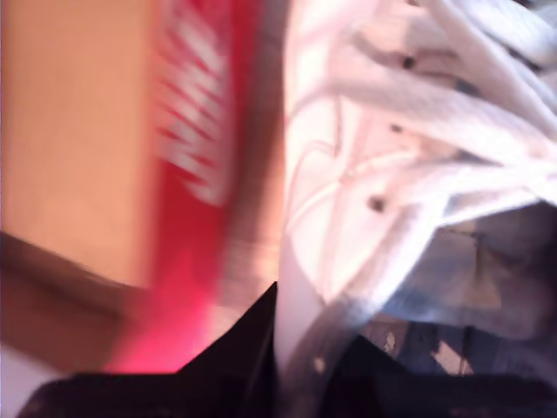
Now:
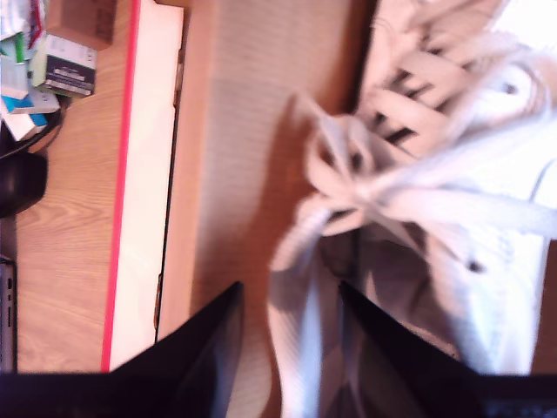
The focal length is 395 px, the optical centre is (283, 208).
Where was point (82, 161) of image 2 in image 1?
out of view
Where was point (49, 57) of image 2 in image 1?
out of view
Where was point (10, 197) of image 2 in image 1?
out of view
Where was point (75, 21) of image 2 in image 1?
out of view
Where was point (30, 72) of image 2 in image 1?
out of view
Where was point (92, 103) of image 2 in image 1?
out of view
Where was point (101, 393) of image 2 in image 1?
on the gripper
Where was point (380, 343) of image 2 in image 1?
on the gripper
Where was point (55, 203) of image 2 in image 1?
out of view
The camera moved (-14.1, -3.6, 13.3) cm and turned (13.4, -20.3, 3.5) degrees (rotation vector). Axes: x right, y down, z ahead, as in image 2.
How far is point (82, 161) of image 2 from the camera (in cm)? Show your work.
Same point in image 1: out of view, so can't triangulate
Estimated depth ≈ 45.1 cm
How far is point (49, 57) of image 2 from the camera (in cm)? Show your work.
Same point in image 1: out of view, so can't triangulate
Estimated depth ≈ 39.9 cm
